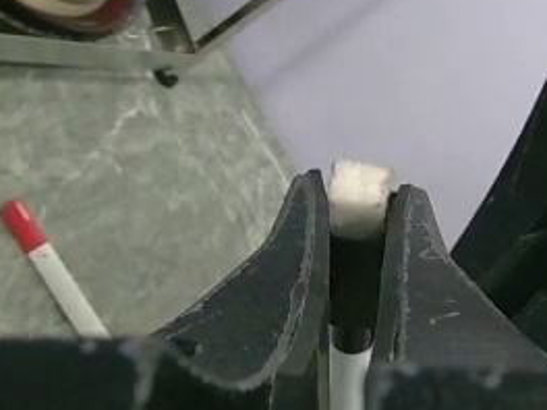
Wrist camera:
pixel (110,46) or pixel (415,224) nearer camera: pixel (415,224)
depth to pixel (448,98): 79 centimetres
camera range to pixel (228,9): 88 centimetres
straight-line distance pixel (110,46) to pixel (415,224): 51 centimetres
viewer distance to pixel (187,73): 74 centimetres
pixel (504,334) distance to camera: 8 centimetres
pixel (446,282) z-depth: 10 centimetres
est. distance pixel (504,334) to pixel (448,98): 74 centimetres
